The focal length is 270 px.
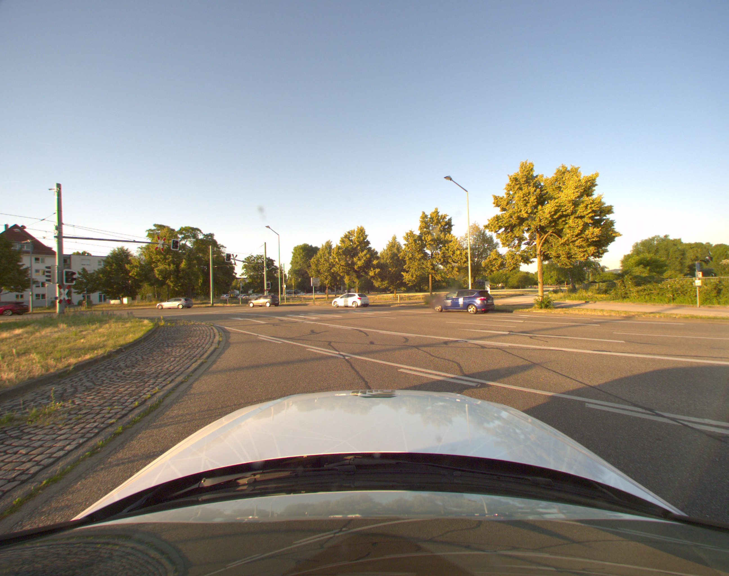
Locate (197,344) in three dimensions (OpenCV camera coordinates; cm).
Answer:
(-490, 163, 773)

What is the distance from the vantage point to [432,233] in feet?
86.0

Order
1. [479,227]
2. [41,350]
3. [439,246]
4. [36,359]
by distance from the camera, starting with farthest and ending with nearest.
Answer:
[479,227], [439,246], [41,350], [36,359]

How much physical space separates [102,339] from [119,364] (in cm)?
363

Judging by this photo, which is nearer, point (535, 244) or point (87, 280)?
point (535, 244)

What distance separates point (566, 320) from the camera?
13.2m

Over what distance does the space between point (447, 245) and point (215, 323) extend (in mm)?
19311

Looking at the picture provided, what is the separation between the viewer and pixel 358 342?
8.12 m

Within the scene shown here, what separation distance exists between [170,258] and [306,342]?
40324 millimetres

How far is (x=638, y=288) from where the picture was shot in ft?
74.3

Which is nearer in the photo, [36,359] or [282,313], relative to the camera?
[36,359]

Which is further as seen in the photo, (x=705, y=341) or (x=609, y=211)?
(x=609, y=211)

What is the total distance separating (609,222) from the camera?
1733 centimetres

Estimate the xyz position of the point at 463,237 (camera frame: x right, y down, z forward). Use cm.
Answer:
(1154, -587, 3348)

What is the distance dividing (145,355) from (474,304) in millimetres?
16266

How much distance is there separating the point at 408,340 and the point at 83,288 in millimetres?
50430

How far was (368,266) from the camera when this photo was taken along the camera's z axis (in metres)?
32.8

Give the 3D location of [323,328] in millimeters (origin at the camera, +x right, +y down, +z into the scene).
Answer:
(-1961, 1722, 11453)

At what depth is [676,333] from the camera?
9001mm

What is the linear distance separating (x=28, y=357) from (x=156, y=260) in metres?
40.5

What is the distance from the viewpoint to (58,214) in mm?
17537

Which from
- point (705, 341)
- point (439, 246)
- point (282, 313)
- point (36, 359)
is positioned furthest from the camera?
point (439, 246)

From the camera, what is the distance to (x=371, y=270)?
3240cm
